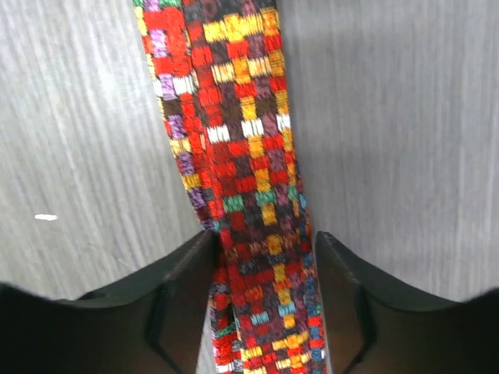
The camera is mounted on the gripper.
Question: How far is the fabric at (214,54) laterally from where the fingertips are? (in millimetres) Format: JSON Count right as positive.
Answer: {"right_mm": -18}

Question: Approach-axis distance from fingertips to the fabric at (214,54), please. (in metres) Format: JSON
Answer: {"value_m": 0.037}

